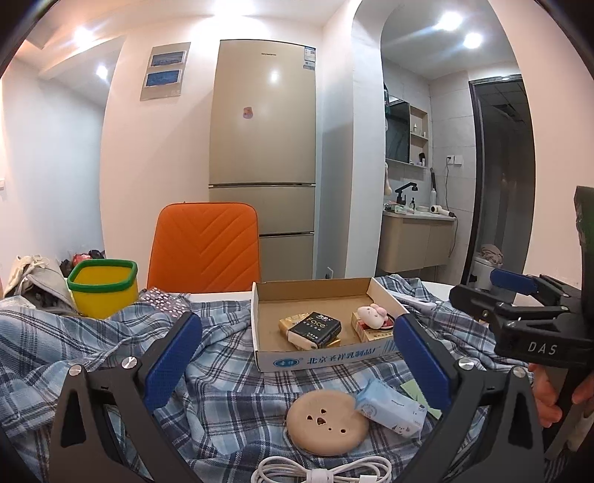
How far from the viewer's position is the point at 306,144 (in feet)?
3.429

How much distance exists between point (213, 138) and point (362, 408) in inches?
42.65

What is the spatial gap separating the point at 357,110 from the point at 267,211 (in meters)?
0.813

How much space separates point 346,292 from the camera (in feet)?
1.481

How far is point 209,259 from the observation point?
634 millimetres

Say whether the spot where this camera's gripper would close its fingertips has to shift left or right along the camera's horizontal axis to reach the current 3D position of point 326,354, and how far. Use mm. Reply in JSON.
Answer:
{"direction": "right", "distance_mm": 38}

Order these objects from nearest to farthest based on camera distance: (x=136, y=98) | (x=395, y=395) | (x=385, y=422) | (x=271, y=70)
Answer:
1. (x=385, y=422)
2. (x=395, y=395)
3. (x=271, y=70)
4. (x=136, y=98)

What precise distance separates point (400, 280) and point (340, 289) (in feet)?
0.584

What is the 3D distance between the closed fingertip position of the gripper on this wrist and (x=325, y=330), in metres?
0.176

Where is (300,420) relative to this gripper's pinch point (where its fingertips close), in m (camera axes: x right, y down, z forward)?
(0.005, 0.129, 0.041)

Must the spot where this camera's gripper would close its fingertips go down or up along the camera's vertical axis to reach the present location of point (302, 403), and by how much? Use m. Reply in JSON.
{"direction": "down", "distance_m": 0.122}

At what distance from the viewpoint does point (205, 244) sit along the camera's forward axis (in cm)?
63.3

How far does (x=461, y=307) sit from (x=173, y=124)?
1.709 m

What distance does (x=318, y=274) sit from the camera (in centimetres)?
179.2

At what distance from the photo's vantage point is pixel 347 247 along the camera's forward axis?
1.357 m

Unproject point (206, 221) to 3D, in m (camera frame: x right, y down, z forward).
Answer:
(-0.263, -0.077, 0.633)

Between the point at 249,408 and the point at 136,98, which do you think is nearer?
the point at 249,408

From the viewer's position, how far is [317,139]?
5.142ft

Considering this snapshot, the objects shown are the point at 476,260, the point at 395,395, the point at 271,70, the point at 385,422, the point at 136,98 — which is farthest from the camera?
the point at 476,260

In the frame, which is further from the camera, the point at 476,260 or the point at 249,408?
the point at 476,260

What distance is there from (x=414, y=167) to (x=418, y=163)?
0.058 metres

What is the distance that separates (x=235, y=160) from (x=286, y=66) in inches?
22.84

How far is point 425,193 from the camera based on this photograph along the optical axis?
6.358ft

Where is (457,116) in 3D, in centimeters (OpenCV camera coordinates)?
(152.4, -124.2, 148.0)

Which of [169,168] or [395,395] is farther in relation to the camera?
[169,168]

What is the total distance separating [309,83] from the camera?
3.139 feet

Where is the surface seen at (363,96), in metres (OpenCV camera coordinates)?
(0.410, -0.922, 1.123)
